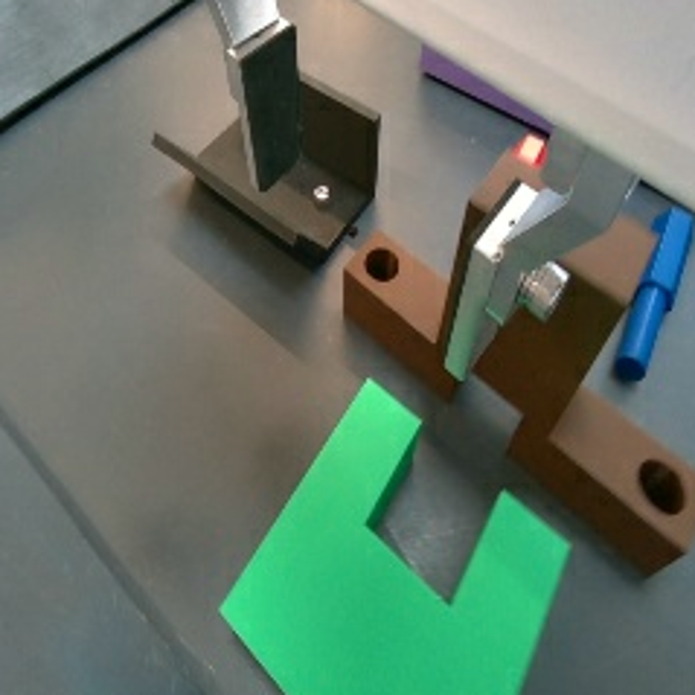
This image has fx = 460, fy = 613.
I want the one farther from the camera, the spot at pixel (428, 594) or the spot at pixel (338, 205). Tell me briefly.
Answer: The spot at pixel (338, 205) is the farther one.
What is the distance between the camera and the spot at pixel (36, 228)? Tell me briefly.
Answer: I'd say 304 mm.
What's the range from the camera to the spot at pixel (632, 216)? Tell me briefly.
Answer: About 314 mm from the camera.
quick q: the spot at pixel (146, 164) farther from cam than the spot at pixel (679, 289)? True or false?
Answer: true
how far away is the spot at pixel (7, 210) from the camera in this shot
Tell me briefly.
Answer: Its depth is about 311 mm.
